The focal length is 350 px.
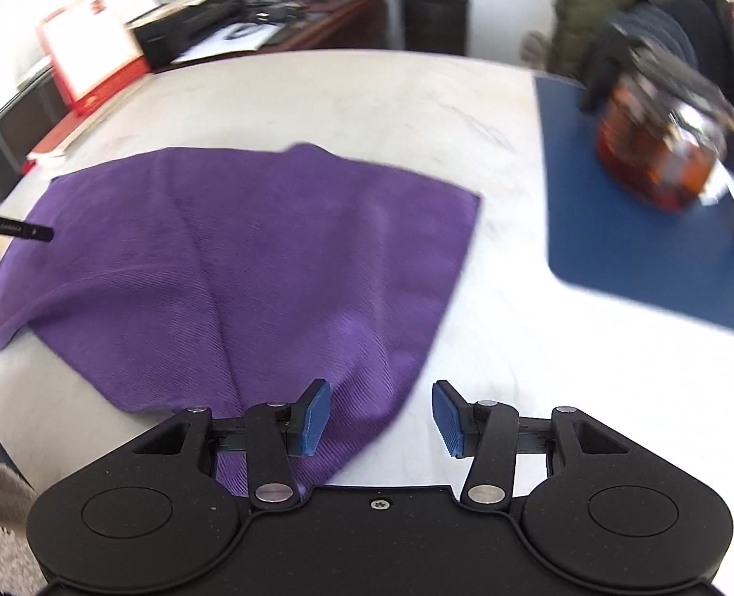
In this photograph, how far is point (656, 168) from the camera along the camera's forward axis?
0.721 ft

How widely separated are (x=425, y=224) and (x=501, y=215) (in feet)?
0.20

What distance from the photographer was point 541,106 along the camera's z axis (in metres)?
0.35

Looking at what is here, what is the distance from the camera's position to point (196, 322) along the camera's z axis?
22.4 centimetres

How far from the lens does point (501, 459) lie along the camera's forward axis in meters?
0.07

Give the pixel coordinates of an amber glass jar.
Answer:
(663,147)

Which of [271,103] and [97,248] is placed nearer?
[97,248]

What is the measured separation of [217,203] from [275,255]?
0.09 metres

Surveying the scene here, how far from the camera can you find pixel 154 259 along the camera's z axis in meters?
0.26

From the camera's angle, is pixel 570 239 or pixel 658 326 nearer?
pixel 658 326

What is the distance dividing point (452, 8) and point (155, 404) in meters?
1.73

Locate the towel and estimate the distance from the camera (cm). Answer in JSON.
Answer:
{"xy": [259, 258], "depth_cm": 24.9}

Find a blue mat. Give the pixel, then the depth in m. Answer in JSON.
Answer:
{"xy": [639, 219], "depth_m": 0.244}

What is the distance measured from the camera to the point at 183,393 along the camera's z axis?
0.20 metres

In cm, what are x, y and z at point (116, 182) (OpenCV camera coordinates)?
(-30.5, -14.0, 34.2)

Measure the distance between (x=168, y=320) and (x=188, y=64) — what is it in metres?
0.73

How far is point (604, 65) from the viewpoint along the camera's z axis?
0.25 m

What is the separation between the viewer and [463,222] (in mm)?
249

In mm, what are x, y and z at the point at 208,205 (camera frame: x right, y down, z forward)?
(-140, -82, 289)
